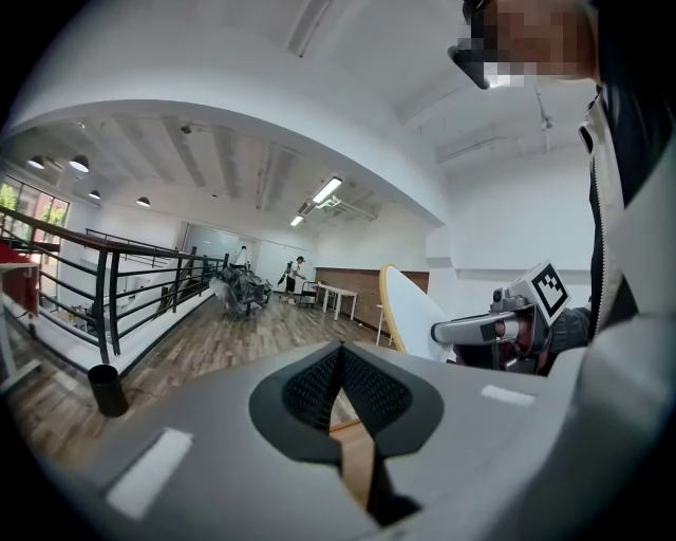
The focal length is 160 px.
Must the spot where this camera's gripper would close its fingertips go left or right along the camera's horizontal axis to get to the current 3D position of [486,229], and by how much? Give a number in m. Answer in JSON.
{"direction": "right", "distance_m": 2.013}

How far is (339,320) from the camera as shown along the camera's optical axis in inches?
154.16

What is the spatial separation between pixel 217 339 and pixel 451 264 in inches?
133.16

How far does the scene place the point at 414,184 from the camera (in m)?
1.72

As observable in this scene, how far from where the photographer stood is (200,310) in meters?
2.40

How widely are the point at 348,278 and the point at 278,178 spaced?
11.144 ft

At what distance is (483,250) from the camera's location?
1.73 metres

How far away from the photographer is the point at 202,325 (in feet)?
6.08

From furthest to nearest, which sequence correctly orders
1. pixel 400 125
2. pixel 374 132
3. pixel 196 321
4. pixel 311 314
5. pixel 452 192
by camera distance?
1. pixel 311 314
2. pixel 452 192
3. pixel 196 321
4. pixel 400 125
5. pixel 374 132

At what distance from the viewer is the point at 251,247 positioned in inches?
220.58

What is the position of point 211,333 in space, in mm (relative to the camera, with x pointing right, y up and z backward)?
(-1773, -949, -1761)

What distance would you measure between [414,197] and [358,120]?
1.05m

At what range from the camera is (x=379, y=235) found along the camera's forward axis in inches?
146.83

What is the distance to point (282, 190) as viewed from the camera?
4.35 metres

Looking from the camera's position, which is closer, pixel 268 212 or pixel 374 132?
pixel 374 132

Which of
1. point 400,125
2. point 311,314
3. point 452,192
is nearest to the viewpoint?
point 400,125

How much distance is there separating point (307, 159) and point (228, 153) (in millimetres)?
2082

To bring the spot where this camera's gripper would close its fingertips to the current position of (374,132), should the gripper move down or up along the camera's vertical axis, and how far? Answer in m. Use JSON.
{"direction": "up", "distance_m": 1.498}

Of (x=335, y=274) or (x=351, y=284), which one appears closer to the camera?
(x=351, y=284)

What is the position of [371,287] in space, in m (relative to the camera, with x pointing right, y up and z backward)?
(0.764, -0.549, -3.771)

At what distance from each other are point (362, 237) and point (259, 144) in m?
3.33

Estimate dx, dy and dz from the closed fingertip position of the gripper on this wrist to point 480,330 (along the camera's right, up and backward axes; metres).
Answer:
(0.159, -0.024, -0.035)

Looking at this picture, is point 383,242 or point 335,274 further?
point 335,274

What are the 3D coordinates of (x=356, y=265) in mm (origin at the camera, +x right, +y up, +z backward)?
(458, -14, -4285)

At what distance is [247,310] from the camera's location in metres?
2.55

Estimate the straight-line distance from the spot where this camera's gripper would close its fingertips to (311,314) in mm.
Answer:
4176

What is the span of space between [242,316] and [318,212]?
12.771 feet
